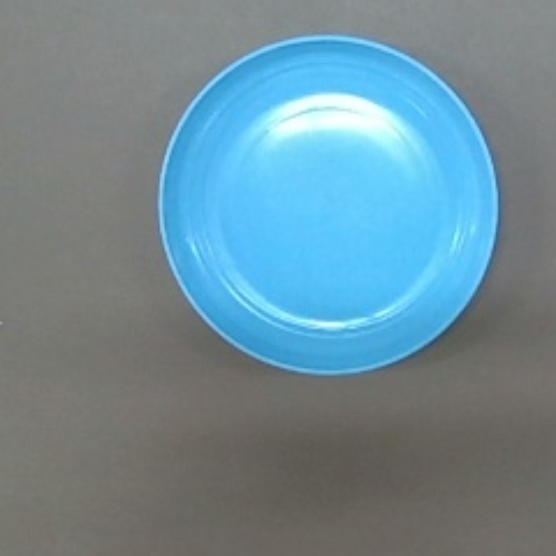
1. Width of the blue plate at (330, 205) greater than 300 millimetres?
No
